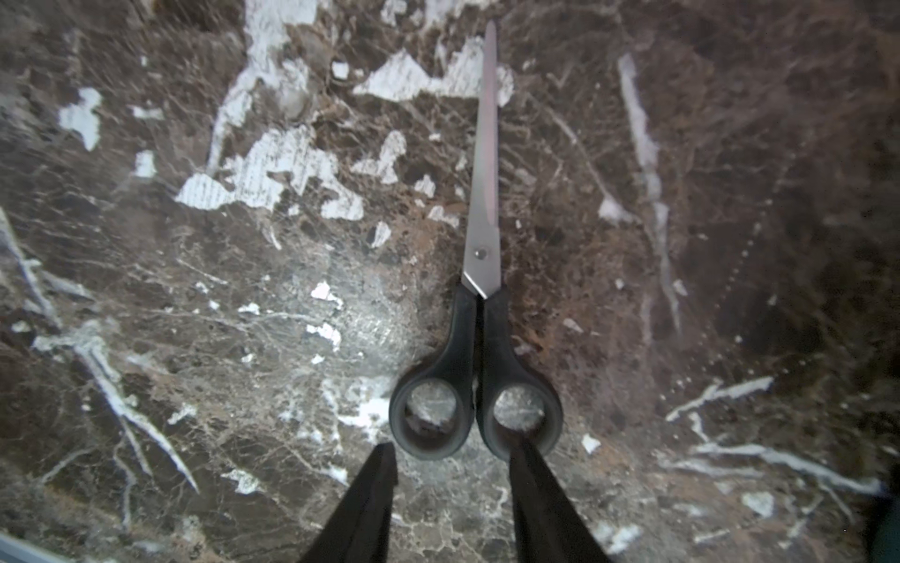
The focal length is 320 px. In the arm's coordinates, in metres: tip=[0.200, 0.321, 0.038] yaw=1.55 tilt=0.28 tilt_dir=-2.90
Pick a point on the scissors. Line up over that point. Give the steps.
Scissors: at (476, 358)
Where the gripper would land: (452, 413)
Gap right in the image: about 0.009 m
Gap up in the image: about 0.020 m
Image right, in the arm's axes = (cos(yaw), sin(yaw)) = (cos(1.55), sin(1.55)) = (0.021, 1.000)
Image up, in the arm's axes = (-sin(yaw), cos(yaw)) = (-1.000, 0.021)
Move = gap right * image right + gap up * image up = 0.009 * (0.021, 1.000) + 0.020 * (-1.000, 0.021) = (-0.020, 0.009) m
Target = tip + move = (0.200, 0.321) + (-0.020, 0.009) = (0.180, 0.330) m
Length of the move = sqrt((-0.020)^2 + 0.009^2) = 0.022 m
Lined up before moving (within 0.02 m)? 0.022 >= 0.02, so no
